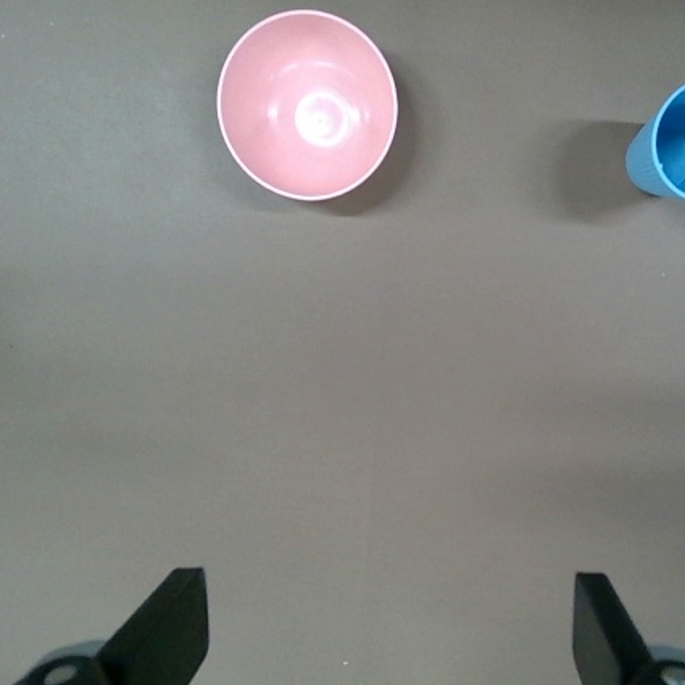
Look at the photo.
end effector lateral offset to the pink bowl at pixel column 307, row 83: Left 9.1 cm.
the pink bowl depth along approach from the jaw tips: 36.5 cm.
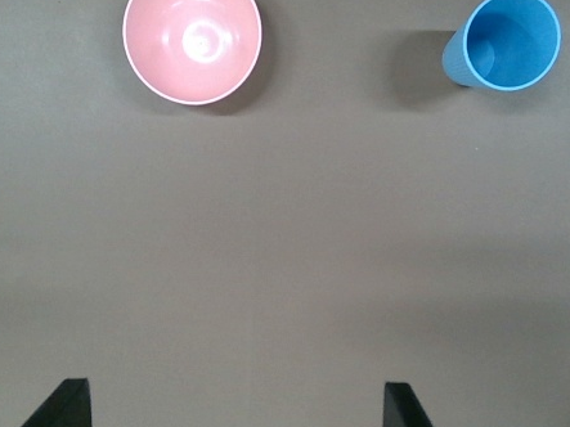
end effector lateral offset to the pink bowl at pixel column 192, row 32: Left 7.2 cm.
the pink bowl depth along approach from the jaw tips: 38.4 cm.
